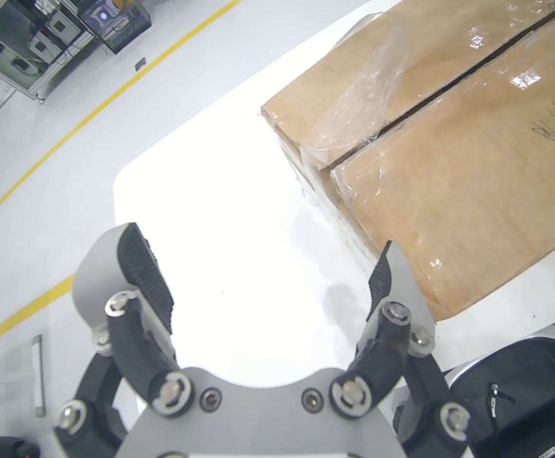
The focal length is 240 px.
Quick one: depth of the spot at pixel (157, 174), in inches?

It's about 19.9 in away.

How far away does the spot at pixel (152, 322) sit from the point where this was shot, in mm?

About 82 mm.

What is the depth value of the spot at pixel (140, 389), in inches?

Roughly 2.4 in.

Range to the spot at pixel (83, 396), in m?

I'd estimate 0.065 m.

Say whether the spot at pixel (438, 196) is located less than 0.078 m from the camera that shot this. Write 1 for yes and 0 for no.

0

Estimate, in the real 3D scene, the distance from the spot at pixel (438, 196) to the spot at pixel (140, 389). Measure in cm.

About 18.6 cm apart.

